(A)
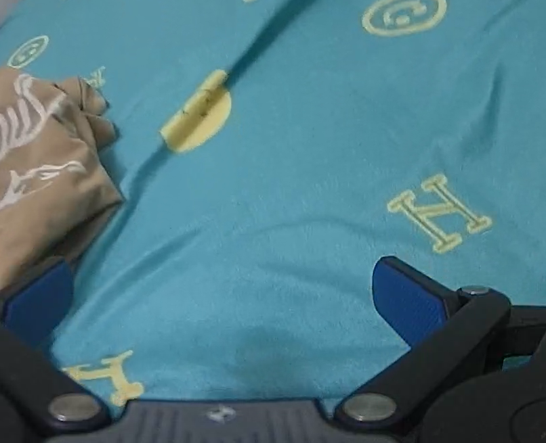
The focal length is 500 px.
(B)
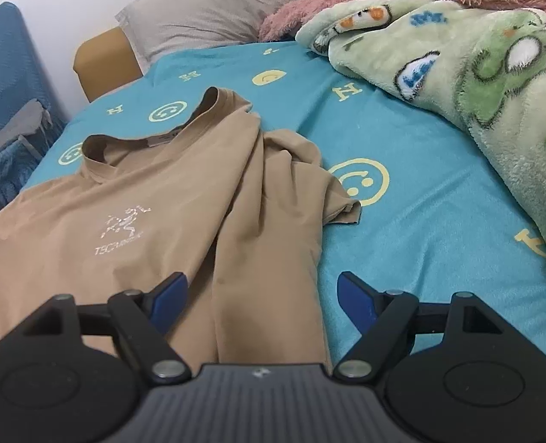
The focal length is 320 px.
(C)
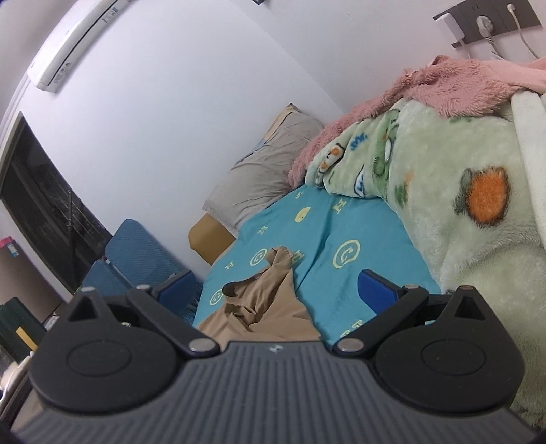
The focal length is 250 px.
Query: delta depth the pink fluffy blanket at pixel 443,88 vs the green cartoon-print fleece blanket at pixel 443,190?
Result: By about 0.073 m.
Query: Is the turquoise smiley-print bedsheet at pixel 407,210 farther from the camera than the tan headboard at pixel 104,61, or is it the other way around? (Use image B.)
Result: I think the tan headboard.
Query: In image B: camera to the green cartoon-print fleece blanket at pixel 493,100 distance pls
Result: Roughly 0.222 m from the viewpoint.
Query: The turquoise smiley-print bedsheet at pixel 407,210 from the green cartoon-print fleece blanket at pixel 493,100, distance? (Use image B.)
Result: Around 0.134 m, point to point.
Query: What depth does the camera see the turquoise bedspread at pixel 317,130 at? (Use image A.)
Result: 0.320 m or so.
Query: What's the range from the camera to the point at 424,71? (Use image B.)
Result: Estimated at 0.329 m.
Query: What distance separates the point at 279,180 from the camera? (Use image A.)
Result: Roughly 0.301 m from the viewpoint.
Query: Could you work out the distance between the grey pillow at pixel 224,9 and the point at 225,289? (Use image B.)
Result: Around 0.796 m, point to point.
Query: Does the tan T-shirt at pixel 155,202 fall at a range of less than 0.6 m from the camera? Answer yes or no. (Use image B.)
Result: Yes.
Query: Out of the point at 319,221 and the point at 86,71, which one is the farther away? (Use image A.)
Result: The point at 86,71, by depth.
